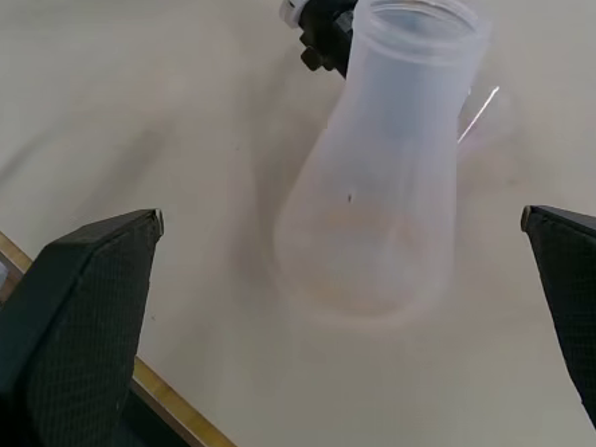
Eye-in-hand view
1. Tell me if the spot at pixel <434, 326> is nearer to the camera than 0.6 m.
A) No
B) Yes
B
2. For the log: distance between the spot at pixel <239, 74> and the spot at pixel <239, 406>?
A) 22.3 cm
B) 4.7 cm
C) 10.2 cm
A
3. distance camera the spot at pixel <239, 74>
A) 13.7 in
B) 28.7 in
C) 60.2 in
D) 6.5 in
A
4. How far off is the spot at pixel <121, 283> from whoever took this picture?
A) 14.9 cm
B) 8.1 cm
B
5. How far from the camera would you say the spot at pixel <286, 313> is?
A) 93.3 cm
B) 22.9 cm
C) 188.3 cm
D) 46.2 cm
B
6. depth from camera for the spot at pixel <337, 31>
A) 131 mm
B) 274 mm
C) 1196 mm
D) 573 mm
B
